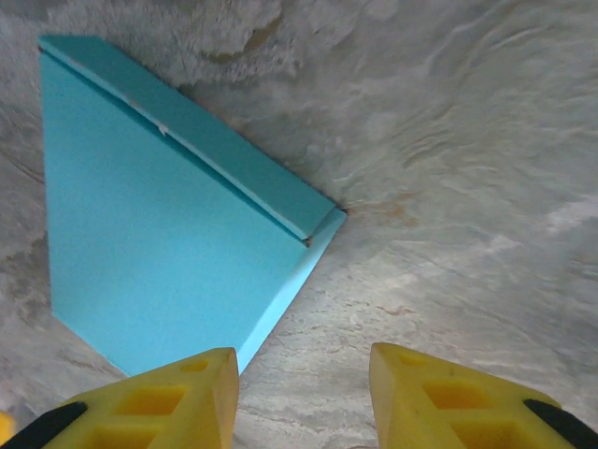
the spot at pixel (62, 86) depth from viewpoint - 6 in
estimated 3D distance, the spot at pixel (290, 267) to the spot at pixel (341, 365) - 3 in
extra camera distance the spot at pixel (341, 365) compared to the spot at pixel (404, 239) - 2 in
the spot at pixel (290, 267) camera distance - 5 in
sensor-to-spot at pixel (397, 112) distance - 5 in
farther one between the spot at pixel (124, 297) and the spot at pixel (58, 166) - the spot at pixel (124, 297)
